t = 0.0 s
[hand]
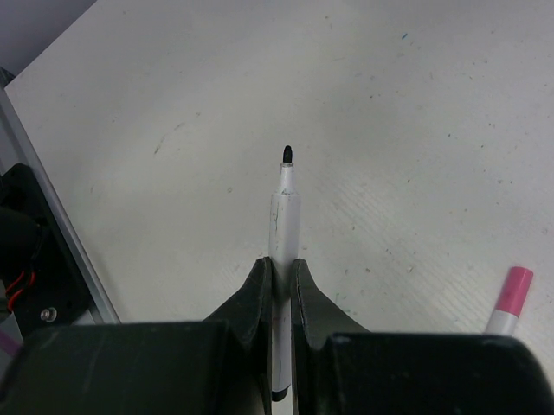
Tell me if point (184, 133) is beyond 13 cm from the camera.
yep

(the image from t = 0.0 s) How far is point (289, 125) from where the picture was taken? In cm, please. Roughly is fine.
30 cm

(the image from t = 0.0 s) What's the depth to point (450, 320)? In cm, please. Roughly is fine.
22 cm

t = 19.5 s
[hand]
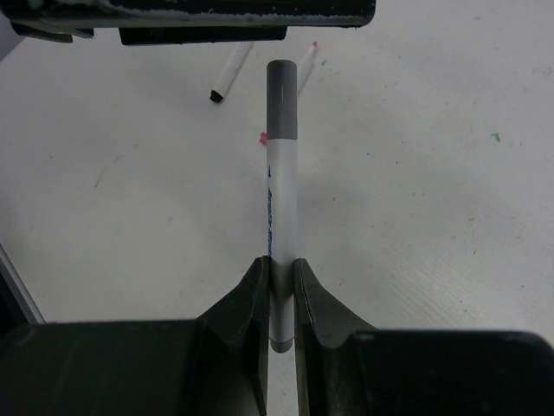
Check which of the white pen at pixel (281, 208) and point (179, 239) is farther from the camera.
point (179, 239)

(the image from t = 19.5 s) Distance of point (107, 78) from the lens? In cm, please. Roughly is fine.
38 cm

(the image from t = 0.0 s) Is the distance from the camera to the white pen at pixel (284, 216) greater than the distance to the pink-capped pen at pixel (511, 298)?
nope

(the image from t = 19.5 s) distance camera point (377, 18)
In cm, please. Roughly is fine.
31 cm

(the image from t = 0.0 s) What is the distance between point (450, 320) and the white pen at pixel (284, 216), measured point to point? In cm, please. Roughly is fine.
16 cm

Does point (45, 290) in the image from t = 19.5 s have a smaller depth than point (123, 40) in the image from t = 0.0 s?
yep

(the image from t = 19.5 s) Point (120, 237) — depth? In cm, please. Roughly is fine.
31 cm

